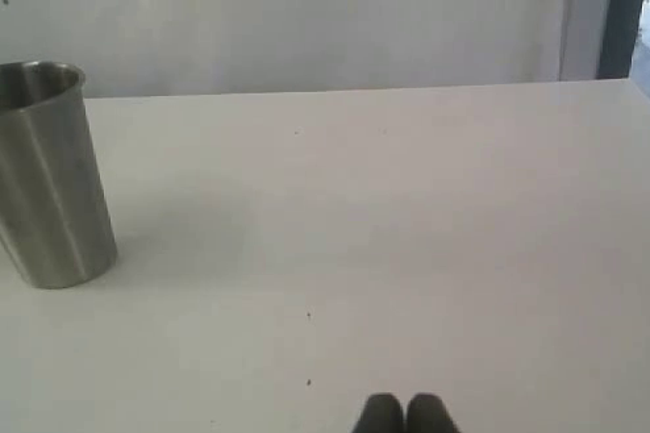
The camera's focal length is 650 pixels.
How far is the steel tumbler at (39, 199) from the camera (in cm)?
41.4
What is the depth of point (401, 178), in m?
0.56
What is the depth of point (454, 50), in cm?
79.3
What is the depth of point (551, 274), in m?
0.44
